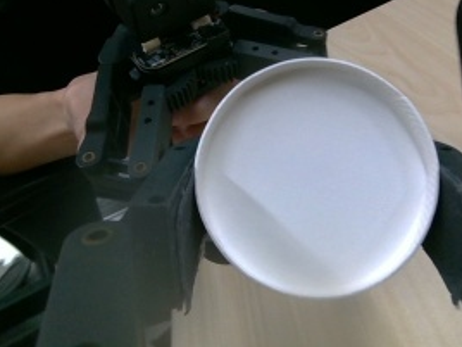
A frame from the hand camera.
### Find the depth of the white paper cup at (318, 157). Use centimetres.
8.4 centimetres

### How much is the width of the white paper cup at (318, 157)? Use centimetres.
5.2 centimetres

